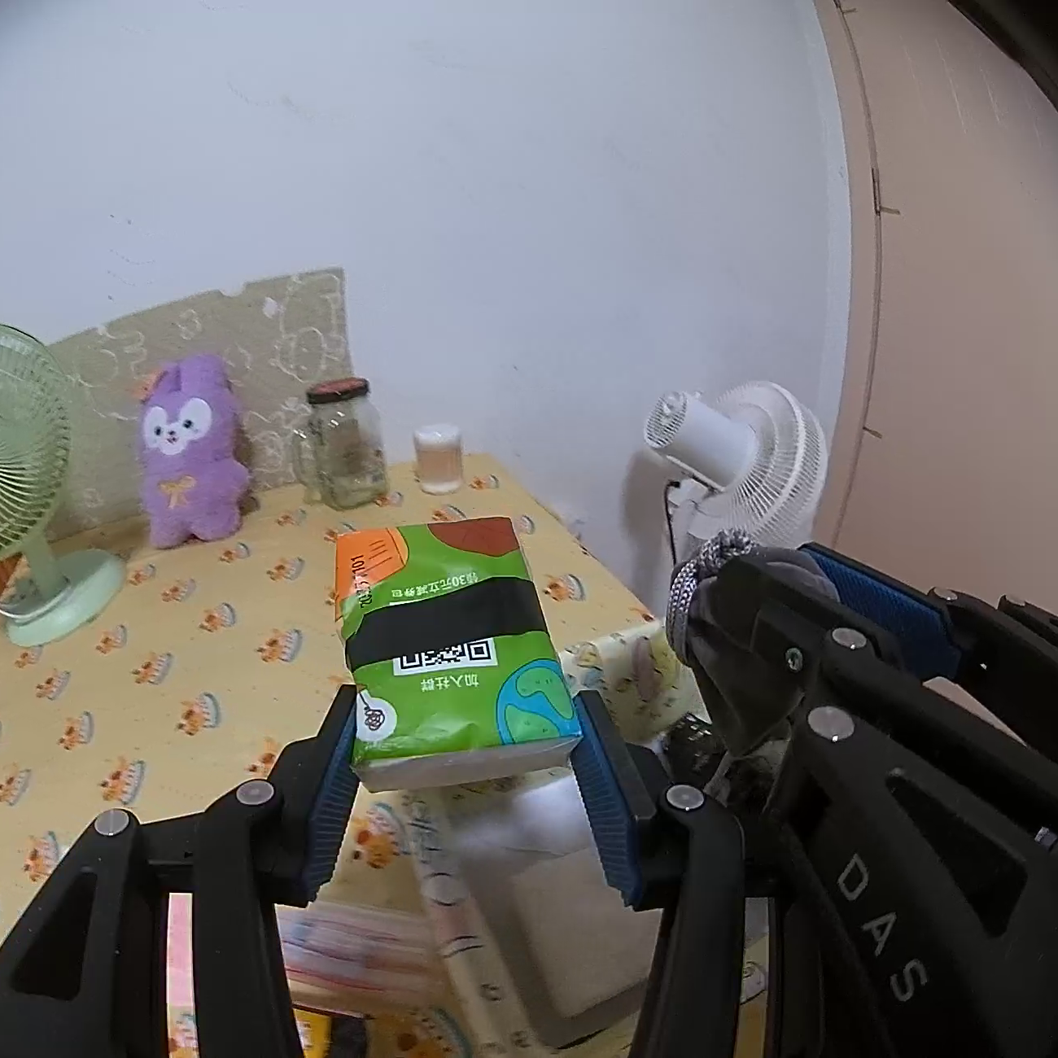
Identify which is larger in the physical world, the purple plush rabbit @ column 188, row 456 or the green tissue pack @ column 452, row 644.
purple plush rabbit
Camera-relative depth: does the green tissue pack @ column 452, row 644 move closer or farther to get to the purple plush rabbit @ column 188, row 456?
farther
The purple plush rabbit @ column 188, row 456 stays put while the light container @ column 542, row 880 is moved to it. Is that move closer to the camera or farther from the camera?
farther
